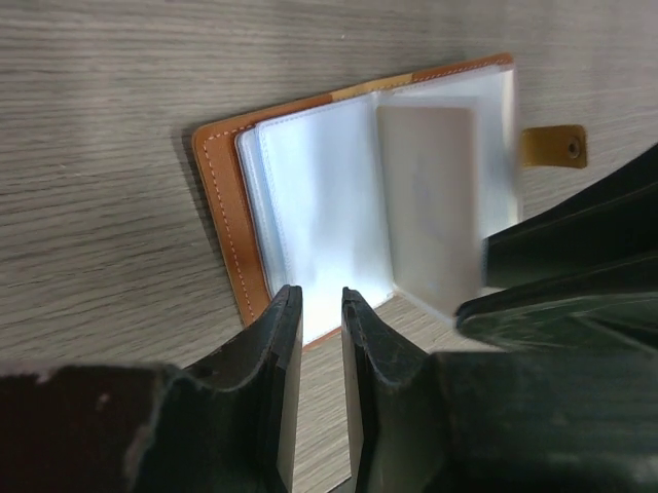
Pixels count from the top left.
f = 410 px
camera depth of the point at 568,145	20 cm
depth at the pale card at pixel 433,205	16 cm
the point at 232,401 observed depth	4 cm
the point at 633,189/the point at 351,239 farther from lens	The point at 351,239
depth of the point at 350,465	22 cm
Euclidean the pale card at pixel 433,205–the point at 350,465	15 cm
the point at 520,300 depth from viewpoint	13 cm
